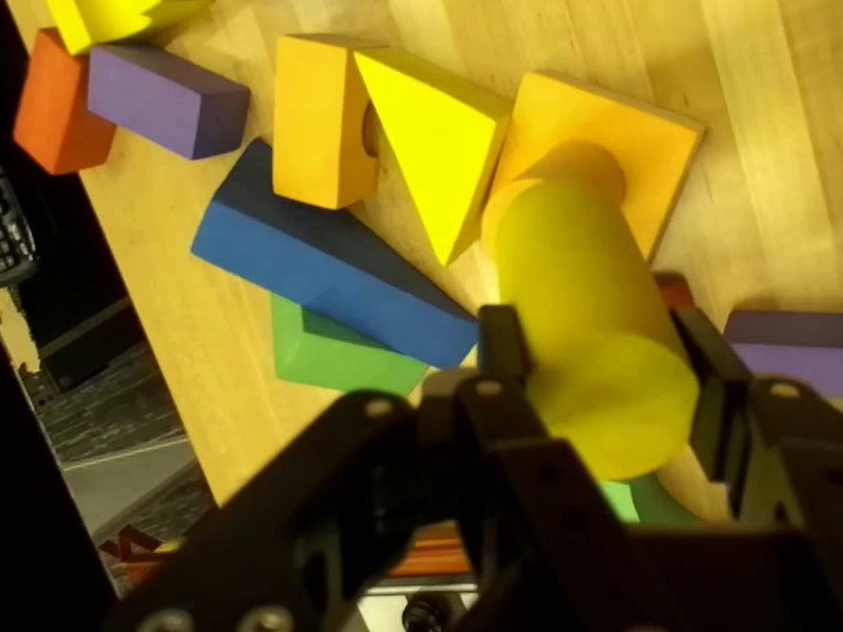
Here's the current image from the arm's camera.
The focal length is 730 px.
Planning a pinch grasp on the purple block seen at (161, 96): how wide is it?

I'd put it at 4.8cm.

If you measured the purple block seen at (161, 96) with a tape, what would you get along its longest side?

Around 8.4cm long.

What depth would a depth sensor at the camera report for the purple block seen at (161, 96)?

The camera is 36.9cm from the purple block seen at (161, 96).

